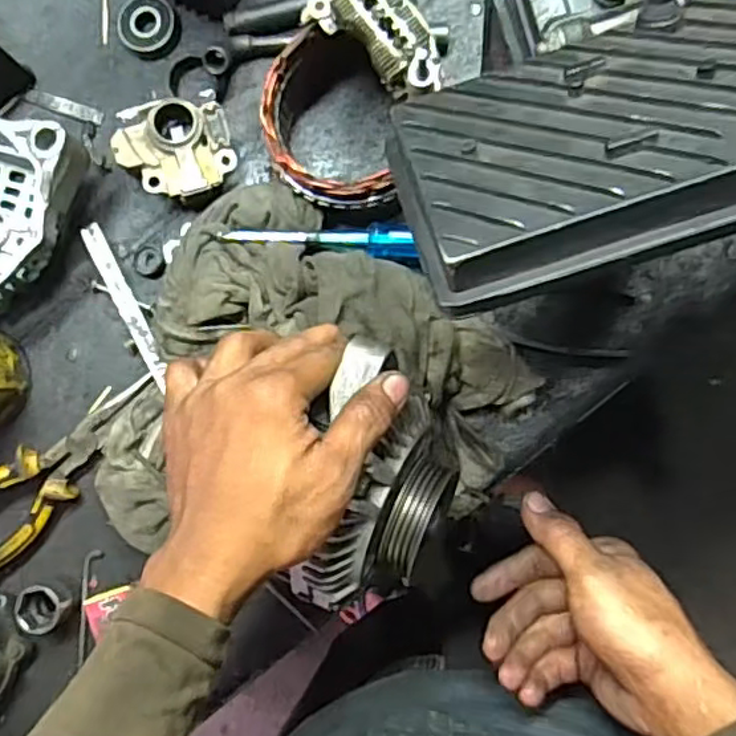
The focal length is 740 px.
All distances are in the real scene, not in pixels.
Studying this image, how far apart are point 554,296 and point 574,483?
2.857 ft

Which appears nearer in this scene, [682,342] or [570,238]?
[570,238]

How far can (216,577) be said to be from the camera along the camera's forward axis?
327mm

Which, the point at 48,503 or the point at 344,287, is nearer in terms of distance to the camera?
the point at 344,287

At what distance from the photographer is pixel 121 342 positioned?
1.672 feet

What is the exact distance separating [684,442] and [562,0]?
1144 millimetres

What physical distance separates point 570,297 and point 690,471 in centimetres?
98.8

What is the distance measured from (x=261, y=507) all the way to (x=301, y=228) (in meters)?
0.209

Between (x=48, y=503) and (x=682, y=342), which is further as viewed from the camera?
(x=682, y=342)

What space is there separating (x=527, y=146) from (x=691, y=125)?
0.052m

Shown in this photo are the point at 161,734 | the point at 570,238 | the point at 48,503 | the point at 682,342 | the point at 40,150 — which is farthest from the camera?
the point at 682,342

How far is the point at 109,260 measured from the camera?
0.506 meters

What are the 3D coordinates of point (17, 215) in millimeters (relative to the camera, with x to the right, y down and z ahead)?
(-249, -108, 514)

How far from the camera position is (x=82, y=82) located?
0.525 meters

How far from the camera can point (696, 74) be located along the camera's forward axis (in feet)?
0.861

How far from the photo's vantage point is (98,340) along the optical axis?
20.27 inches

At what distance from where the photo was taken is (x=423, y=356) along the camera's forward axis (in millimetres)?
458

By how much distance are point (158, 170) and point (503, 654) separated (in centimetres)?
37.3

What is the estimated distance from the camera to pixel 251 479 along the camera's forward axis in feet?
1.080

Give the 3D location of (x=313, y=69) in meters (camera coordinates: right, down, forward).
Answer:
(-0.038, -0.206, 0.511)

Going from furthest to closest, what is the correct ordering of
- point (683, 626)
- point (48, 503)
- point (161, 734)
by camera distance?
1. point (48, 503)
2. point (683, 626)
3. point (161, 734)

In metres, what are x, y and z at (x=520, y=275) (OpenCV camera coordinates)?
(0.051, -0.031, 0.251)

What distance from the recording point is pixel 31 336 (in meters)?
0.524
